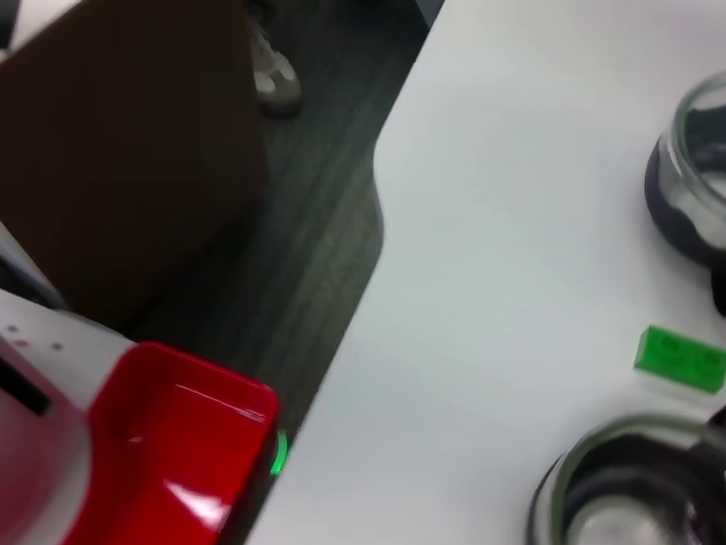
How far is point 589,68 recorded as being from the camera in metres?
0.361

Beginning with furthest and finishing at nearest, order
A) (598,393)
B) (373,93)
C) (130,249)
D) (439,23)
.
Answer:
(373,93) → (130,249) → (439,23) → (598,393)

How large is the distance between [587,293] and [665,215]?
0.144 ft

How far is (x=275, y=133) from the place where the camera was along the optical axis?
1291mm

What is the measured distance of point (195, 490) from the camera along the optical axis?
0.743 m

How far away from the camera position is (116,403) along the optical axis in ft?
2.449

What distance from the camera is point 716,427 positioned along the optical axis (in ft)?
0.832

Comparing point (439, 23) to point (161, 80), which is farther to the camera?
point (161, 80)

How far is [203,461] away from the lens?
0.757 metres

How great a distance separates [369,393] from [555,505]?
84mm

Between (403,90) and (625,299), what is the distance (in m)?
0.142

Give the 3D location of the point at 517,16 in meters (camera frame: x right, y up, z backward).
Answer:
(0.078, 0.130, -0.377)

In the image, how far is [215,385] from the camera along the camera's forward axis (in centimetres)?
76.3

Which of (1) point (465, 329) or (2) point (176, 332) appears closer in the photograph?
(1) point (465, 329)

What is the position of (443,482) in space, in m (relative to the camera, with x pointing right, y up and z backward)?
(0.029, -0.077, -0.271)

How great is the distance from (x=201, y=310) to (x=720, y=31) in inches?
35.06

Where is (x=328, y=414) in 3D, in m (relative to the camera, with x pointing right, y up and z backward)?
(-0.013, -0.054, -0.282)

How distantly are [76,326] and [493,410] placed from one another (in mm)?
667

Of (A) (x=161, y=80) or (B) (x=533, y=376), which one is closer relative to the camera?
(B) (x=533, y=376)

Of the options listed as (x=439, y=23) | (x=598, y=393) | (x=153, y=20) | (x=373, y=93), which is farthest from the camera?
(x=373, y=93)

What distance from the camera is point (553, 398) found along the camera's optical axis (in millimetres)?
286

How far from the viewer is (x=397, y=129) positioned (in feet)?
1.130

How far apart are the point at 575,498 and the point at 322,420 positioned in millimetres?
95
